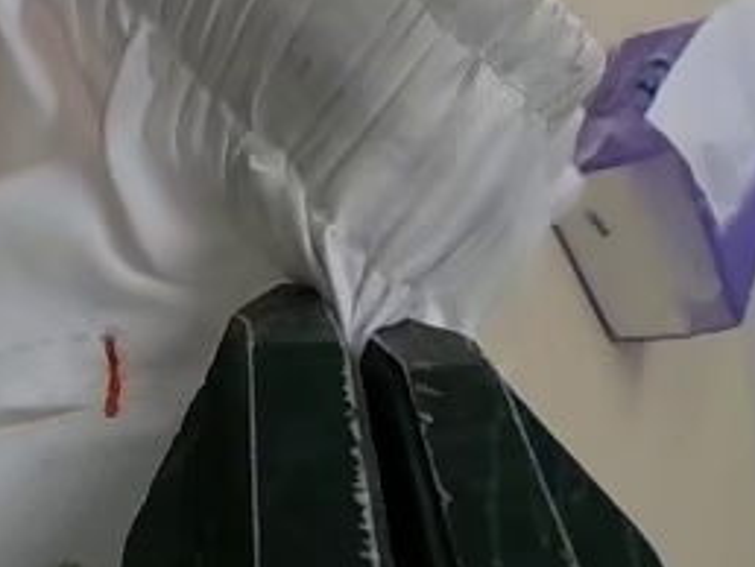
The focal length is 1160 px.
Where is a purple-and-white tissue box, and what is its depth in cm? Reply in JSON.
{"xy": [683, 156], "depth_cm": 44.6}
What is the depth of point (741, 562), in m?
0.594
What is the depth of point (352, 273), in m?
0.088
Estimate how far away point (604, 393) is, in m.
0.506
